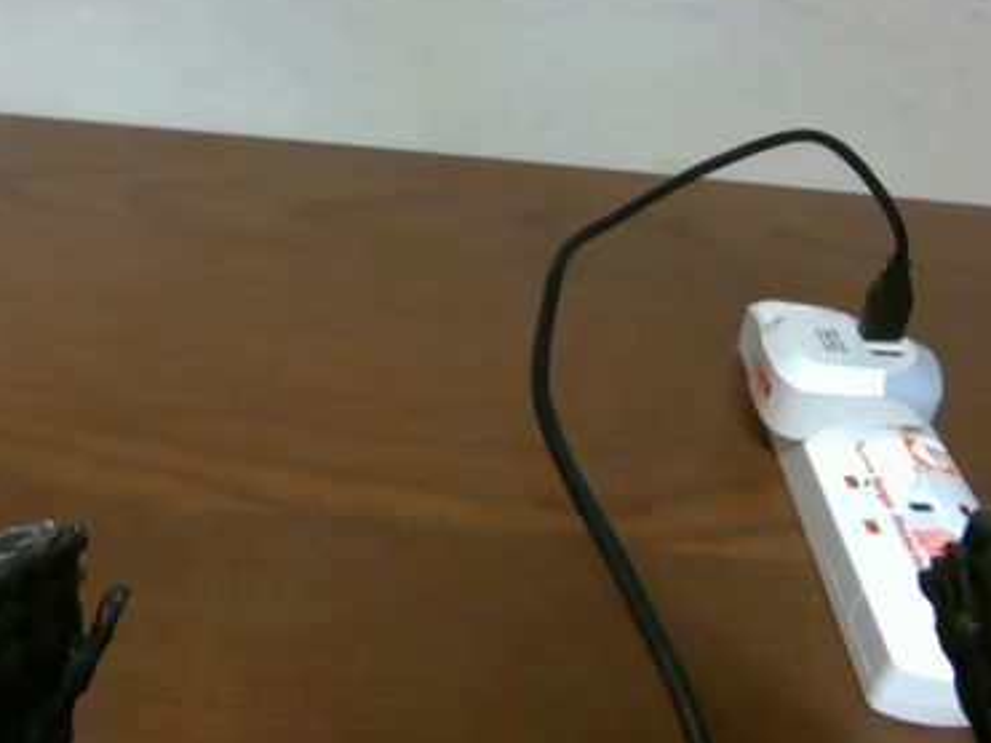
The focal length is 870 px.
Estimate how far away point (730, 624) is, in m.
0.29
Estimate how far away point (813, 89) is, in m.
0.57
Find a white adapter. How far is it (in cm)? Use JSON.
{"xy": [842, 388], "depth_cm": 32.9}
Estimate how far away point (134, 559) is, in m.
0.29
